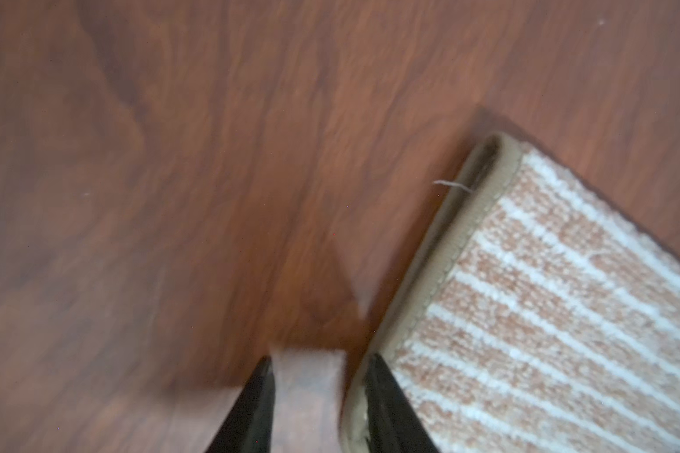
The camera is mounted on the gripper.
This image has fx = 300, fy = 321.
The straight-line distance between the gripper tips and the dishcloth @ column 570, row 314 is 9.5 cm.
